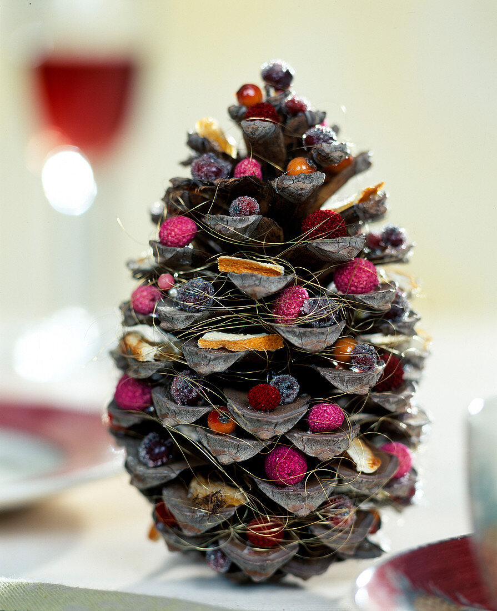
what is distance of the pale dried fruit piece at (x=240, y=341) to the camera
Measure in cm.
25.9
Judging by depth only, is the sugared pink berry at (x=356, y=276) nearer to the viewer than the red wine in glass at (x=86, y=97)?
yep
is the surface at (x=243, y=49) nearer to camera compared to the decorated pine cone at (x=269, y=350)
nope
